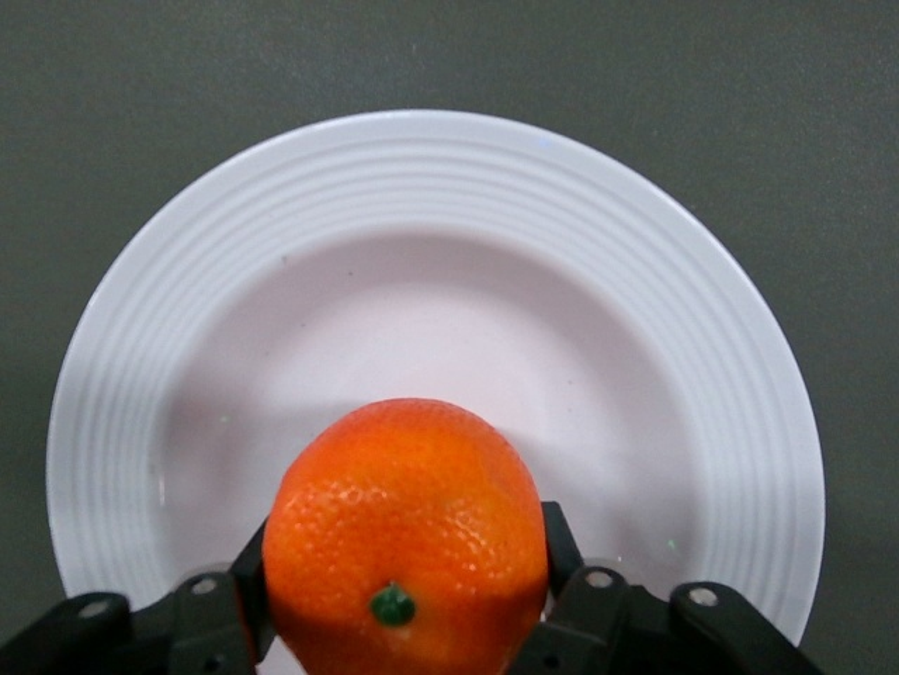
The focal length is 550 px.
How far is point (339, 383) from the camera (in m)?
0.173
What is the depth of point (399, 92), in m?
0.169
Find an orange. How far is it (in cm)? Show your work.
Pixel: (405, 533)
Edge pixels: (266, 537), (545, 537)
Apparent size = 545 - 266 = 279 px
Real size ≈ 6.1 cm
Distance from the camera = focal length × real size / apparent size = 550 × 6.1 / 279 = 12.0 cm
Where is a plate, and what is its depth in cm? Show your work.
Pixel: (167, 310)
Edge pixels: (69, 348), (804, 386)
Apparent size = √((804 - 69)² + (386 - 348)²) = 736 px
Real size ≈ 20.4 cm
Distance from the camera = focal length × real size / apparent size = 550 × 20.4 / 736 = 15.2 cm
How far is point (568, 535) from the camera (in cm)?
13.4
